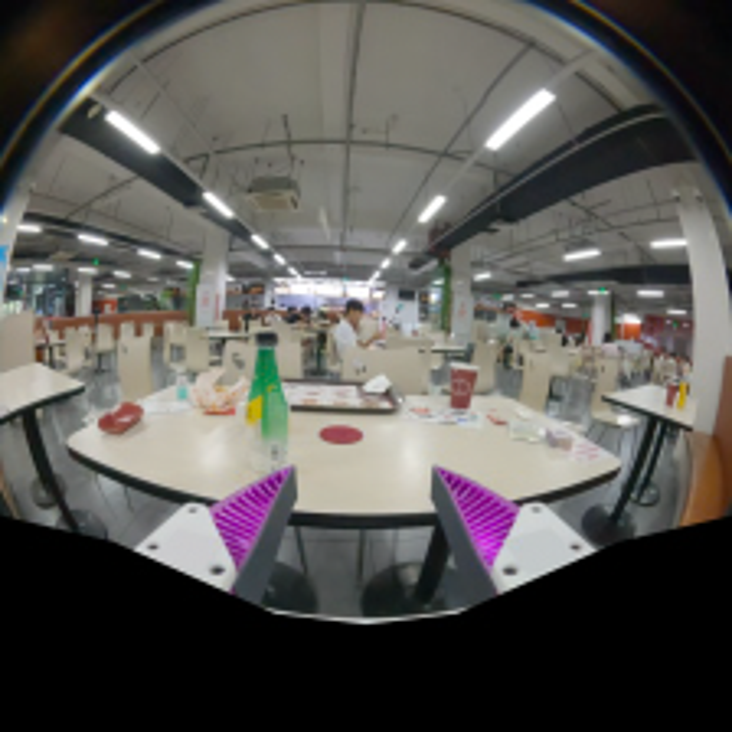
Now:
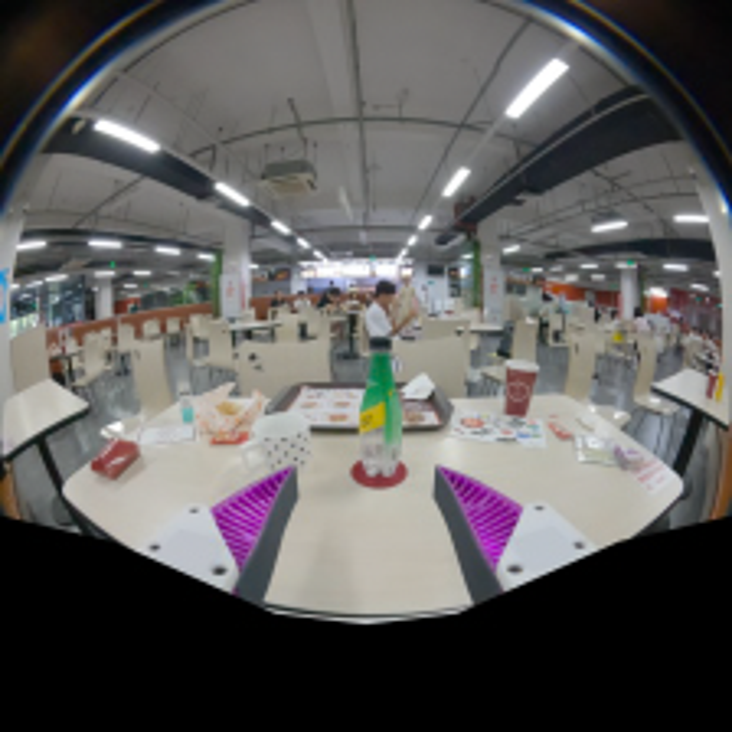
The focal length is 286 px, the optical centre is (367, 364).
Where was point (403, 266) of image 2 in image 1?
[374, 288]
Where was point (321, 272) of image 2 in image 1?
[294, 289]
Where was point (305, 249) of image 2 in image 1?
[281, 266]
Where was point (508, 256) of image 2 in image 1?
[479, 283]
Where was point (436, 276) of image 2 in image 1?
[406, 299]
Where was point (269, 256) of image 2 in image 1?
[245, 270]
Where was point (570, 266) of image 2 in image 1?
[541, 294]
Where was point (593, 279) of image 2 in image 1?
[563, 307]
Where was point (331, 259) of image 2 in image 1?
[305, 277]
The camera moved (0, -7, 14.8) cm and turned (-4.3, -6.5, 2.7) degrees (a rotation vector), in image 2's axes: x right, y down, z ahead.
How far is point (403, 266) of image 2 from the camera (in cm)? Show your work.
Match in image 1: (374, 288)
Lens distortion: small
With the camera's turn undone = (374, 288) rotated by (4.3, 6.5, -2.7) degrees = (403, 263)
Parallax in y = 263 − 266 = -3 px, too small to triangulate
Estimated depth ≈ 728.6 cm
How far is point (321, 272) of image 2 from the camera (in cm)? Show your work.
Match in image 1: (294, 289)
Lens distortion: small
With the camera's turn undone = (294, 289) rotated by (4.3, 6.5, -2.7) degrees = (323, 270)
Parallax in x = 323 − 321 = 2 px, too small to triangulate
Estimated depth ≈ 728.2 cm
